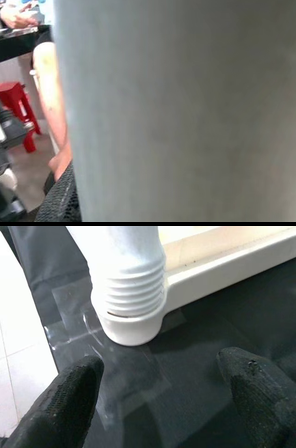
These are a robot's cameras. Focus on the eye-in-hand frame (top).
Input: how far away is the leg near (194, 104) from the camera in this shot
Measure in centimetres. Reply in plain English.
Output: Around 5.2 cm.
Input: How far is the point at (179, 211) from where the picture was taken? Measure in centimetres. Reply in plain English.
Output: Maybe 5.9 cm.
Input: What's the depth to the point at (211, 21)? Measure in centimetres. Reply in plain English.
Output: The camera is 4.8 cm from the point at (211, 21).
